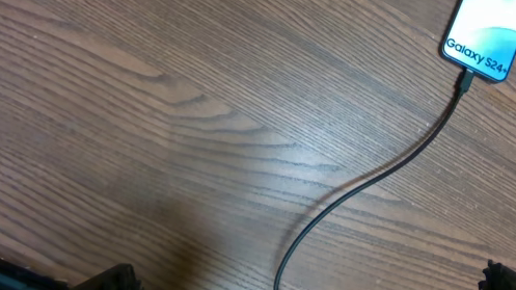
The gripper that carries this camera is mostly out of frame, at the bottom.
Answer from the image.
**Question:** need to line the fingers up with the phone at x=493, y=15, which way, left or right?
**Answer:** right

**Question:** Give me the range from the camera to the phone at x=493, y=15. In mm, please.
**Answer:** about 336mm

